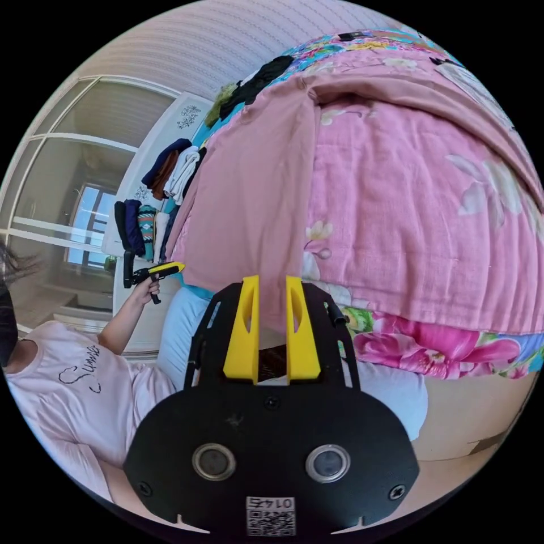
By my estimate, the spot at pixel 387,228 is 15.0cm from the camera.
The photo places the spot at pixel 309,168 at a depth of 23.3cm.
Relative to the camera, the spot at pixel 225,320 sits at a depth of 8.1cm.
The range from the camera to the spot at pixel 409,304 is 13.8cm.
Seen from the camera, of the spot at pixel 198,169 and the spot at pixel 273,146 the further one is the spot at pixel 198,169.
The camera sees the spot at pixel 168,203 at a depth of 116.6cm.
